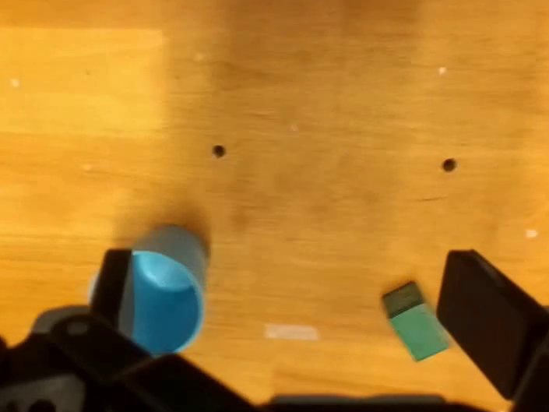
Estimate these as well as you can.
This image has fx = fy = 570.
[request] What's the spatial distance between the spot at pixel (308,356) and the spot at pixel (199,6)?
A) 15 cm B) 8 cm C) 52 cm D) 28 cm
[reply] D
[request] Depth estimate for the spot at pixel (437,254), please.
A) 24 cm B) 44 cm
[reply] B
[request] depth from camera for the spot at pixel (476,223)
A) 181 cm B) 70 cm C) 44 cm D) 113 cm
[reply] C
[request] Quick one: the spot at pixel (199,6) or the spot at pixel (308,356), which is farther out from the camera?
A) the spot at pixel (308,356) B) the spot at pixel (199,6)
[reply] A
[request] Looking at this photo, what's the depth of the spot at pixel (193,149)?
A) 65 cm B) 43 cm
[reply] B
